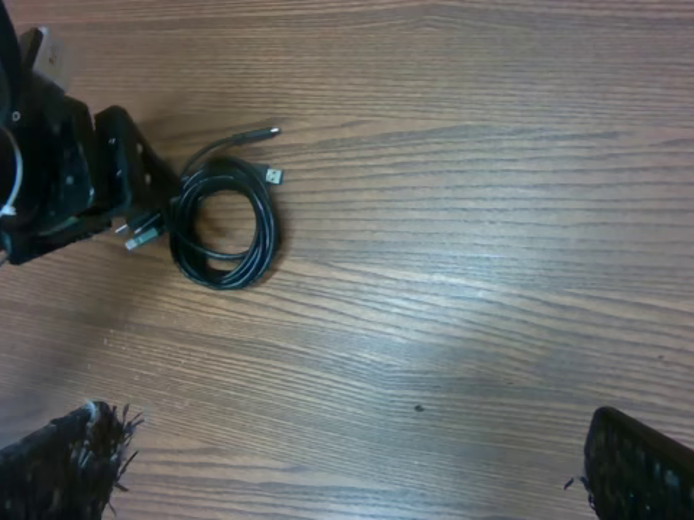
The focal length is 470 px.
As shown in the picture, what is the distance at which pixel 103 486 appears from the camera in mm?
87

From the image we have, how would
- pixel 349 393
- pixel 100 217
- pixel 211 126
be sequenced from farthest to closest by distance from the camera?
pixel 211 126 → pixel 349 393 → pixel 100 217

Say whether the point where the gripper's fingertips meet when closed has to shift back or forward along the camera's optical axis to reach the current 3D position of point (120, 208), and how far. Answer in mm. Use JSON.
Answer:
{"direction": "forward", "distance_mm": 189}

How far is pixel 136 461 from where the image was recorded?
40.9 centimetres

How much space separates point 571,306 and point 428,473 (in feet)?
0.53

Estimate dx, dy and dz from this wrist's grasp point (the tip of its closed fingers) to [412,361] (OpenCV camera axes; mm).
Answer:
(48, 43, 263)

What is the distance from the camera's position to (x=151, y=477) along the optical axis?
15.89 inches

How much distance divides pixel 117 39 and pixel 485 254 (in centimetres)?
40.4

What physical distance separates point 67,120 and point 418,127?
24.2 cm

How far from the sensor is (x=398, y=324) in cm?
36.3

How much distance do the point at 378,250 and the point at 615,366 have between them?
19.0cm

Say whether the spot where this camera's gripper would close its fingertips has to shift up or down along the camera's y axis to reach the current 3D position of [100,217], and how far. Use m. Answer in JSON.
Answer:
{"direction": "up", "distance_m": 0.060}

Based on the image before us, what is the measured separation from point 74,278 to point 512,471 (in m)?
0.41

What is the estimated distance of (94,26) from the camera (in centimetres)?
46.7

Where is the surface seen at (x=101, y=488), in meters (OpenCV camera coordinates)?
(-0.045, 0.042, 0.087)

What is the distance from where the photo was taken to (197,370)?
1.320ft

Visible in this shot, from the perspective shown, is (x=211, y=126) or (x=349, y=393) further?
(x=211, y=126)

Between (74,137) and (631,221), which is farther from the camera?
(631,221)

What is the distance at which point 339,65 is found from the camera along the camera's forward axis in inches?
15.63

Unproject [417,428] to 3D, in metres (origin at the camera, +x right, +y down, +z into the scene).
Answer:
(0.053, 0.127, 0.352)

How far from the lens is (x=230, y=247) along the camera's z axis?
0.41m

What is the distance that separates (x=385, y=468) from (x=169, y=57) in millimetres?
410

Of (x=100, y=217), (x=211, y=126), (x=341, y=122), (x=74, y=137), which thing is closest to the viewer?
(x=74, y=137)

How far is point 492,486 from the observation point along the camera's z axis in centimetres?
33.5

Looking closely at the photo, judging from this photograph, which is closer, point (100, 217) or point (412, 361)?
point (100, 217)

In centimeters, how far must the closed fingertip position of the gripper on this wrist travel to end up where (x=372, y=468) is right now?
29.1

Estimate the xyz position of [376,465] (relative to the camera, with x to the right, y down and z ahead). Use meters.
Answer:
(0.023, 0.157, 0.357)
